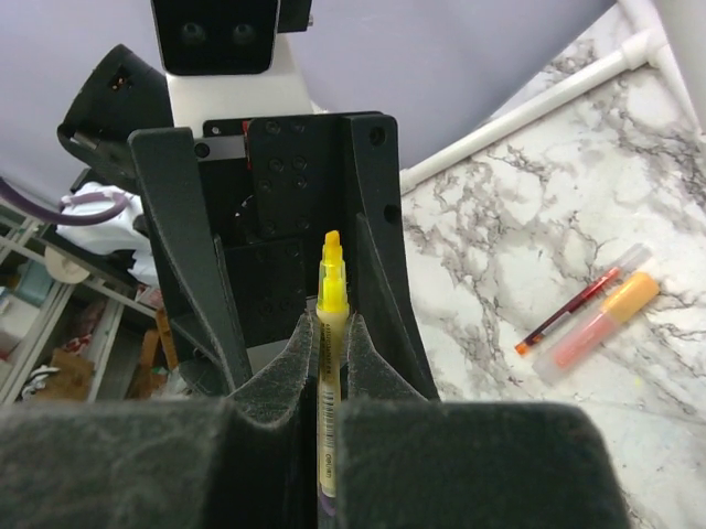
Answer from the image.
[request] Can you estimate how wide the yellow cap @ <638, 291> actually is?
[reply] I'd estimate 2.3 cm.
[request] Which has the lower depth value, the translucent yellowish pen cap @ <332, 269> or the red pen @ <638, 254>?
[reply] Going with the translucent yellowish pen cap.
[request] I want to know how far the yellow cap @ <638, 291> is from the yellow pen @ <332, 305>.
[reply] It's about 31.1 cm.
